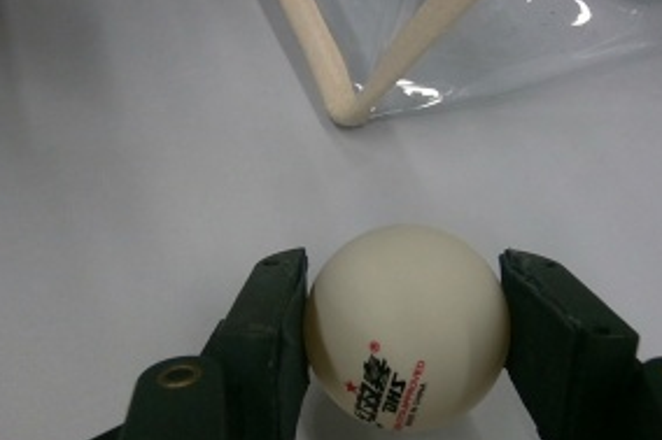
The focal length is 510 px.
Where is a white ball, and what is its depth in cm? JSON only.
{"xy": [406, 327], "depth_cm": 6.9}
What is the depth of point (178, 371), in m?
0.066
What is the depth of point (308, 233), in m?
0.136
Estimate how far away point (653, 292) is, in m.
0.138
